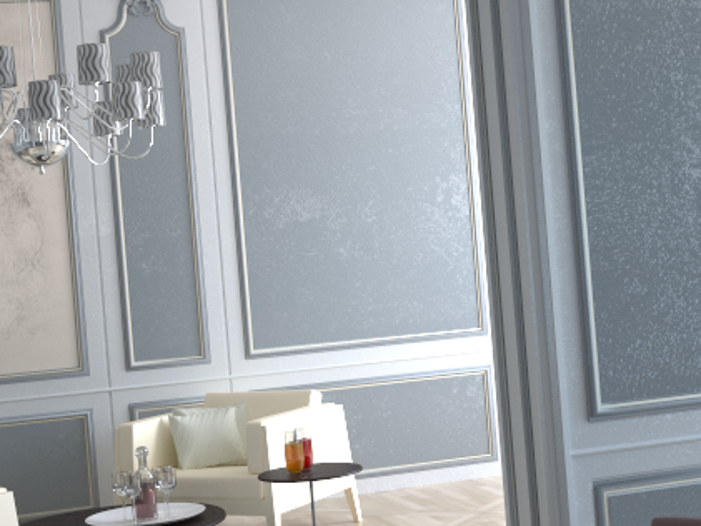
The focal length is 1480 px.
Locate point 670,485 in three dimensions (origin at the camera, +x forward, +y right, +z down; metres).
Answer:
(3.97, 0.86, 0.60)

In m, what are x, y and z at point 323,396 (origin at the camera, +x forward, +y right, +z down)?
(7.46, -0.13, 0.67)

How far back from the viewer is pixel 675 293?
13.0 ft

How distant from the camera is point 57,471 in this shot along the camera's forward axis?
709cm

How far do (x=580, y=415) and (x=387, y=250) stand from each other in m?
3.73

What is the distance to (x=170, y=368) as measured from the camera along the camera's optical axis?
7.25 m

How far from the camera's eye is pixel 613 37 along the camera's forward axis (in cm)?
393

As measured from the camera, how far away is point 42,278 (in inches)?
279

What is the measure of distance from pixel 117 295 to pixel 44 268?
368 mm

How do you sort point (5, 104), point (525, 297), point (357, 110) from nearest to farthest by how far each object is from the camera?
point (525, 297) < point (5, 104) < point (357, 110)

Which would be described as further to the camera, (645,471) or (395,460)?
(395,460)

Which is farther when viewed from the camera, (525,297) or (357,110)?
(357,110)

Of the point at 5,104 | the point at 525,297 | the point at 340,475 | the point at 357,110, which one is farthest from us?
the point at 357,110

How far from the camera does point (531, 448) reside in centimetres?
394

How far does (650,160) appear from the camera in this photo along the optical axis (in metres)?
3.96

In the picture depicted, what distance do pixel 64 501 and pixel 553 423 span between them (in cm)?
380

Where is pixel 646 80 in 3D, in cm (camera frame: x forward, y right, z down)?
(396, 80, -49)

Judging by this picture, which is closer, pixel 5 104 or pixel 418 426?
pixel 5 104

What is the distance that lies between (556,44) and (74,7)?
12.5 feet

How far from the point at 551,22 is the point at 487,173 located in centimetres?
46

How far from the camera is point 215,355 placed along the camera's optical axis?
7315mm

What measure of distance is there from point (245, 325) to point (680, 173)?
145 inches

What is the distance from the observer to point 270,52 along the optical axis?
292 inches
